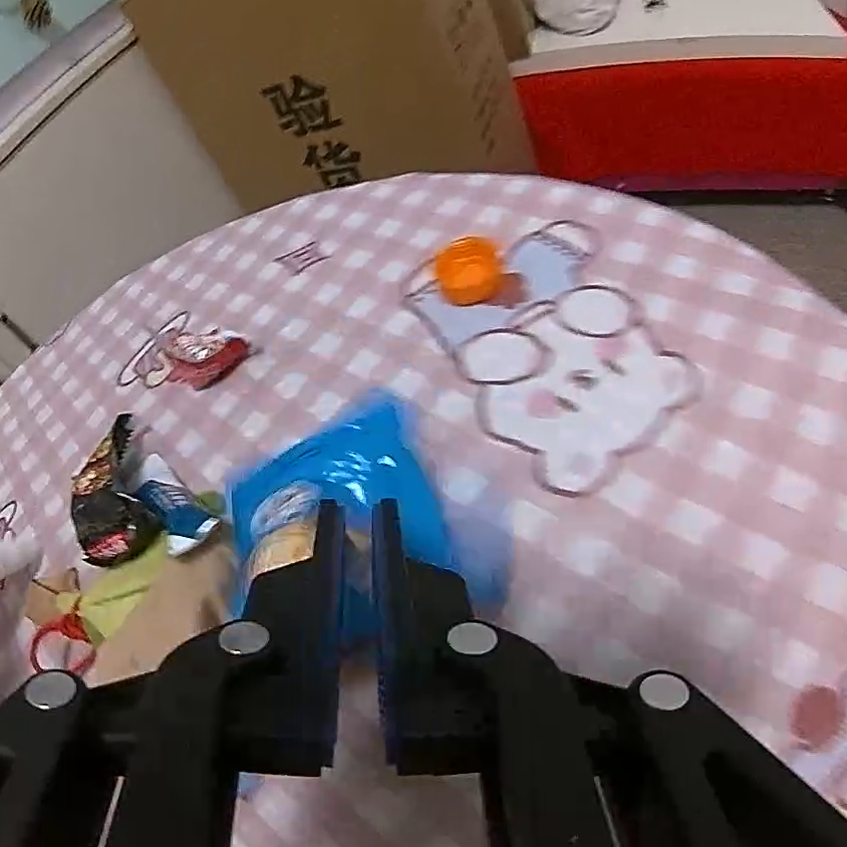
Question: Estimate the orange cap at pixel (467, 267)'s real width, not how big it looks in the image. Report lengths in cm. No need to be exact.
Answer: Around 3 centimeters across.

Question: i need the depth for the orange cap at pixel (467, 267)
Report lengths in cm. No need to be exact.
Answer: 25 centimeters or so.

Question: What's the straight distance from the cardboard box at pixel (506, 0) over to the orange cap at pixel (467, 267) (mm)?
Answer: I'd say 992 millimeters.

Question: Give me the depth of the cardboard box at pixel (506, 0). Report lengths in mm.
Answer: Roughly 985 millimeters.

